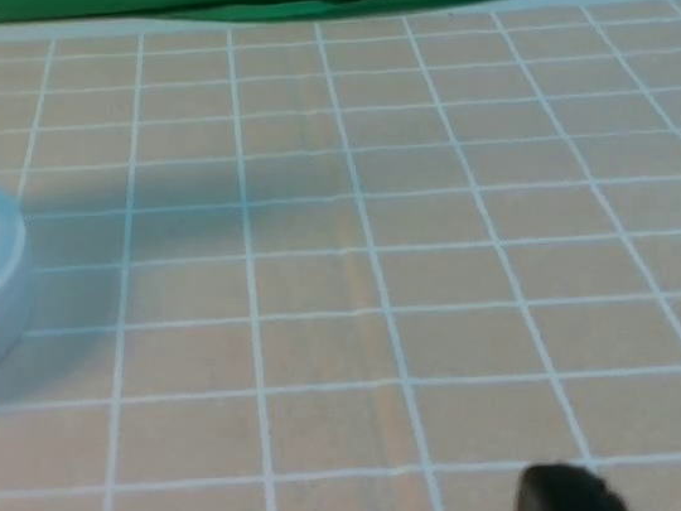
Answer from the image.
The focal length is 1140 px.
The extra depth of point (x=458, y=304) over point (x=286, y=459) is 6.7 centimeters.
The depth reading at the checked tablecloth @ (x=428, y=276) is 43.2 centimeters.
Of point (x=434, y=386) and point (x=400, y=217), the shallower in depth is point (x=434, y=386).
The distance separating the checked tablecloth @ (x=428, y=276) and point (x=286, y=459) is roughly 10.9 centimeters.
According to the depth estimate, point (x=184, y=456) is 35.1 centimeters from the camera.
